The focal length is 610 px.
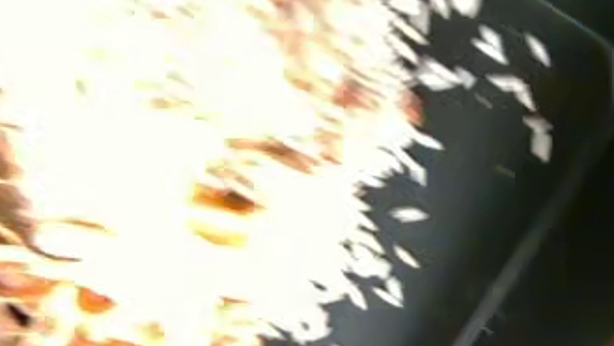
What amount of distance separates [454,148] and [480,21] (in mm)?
32

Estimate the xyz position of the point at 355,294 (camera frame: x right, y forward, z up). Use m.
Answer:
(0.013, 0.163, -0.033)

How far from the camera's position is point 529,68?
0.145 m

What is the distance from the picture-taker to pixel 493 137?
150mm

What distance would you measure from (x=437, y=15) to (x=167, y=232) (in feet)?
0.267

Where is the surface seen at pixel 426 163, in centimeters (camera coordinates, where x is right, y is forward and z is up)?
(3.1, 15.3, 0.2)

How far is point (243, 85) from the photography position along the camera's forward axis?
5.61 inches

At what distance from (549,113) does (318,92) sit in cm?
5.8

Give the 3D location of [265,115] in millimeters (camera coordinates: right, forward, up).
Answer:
(-9, 144, 13)

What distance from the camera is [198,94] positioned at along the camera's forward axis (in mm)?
141

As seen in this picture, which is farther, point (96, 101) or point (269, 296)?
point (269, 296)

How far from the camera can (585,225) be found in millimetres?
146

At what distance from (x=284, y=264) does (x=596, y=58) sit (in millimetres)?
94

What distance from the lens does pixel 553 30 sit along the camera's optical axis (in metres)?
0.142

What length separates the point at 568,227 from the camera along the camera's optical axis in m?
0.151

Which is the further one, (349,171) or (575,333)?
(349,171)

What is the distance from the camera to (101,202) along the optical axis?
14.5 cm

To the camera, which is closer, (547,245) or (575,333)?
(575,333)

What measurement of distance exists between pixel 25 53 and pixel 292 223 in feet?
0.224

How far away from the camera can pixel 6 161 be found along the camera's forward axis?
145 mm
